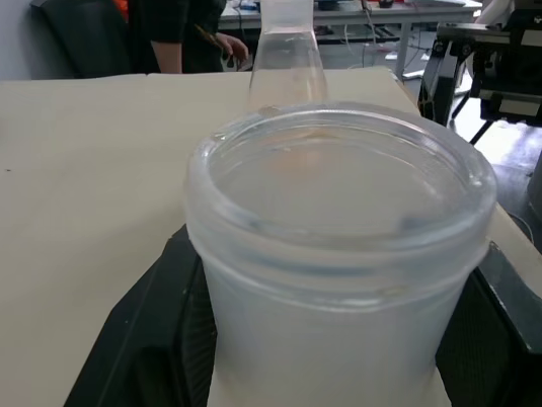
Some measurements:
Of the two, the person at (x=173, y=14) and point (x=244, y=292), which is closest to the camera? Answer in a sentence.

Pretty sure it's point (x=244, y=292).

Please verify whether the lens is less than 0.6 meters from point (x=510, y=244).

yes

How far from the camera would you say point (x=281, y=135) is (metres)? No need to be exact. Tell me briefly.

About 0.09 meters from the camera.

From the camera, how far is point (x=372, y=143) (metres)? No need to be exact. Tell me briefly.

Close to 0.08 meters.

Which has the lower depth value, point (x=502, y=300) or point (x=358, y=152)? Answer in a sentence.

Point (x=502, y=300) is nearer.

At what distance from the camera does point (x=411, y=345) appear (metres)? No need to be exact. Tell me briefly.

0.07 meters from the camera.

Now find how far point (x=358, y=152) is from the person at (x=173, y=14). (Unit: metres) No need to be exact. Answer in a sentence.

My estimate is 0.92 meters.

